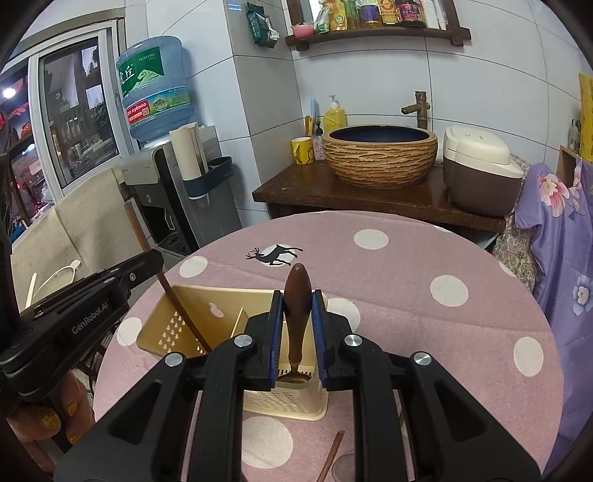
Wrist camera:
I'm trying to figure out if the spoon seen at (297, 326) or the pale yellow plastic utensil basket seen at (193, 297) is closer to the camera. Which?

the spoon

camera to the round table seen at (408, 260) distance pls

14.8 inches

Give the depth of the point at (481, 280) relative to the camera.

11.6 inches

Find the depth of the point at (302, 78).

33.6 inches

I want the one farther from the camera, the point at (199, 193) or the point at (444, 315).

the point at (199, 193)

